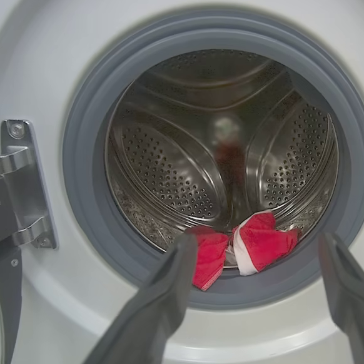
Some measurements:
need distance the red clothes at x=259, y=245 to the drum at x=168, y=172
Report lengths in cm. 36.1 cm.
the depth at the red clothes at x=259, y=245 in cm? 41.1 cm.
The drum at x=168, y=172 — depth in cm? 72.9 cm.
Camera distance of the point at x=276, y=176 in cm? 66.7 cm.
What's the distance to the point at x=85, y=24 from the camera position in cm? 29.5 cm.
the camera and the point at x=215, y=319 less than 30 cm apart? No.
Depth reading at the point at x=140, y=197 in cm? 74.8 cm.
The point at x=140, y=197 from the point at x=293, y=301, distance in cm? 46.2 cm.
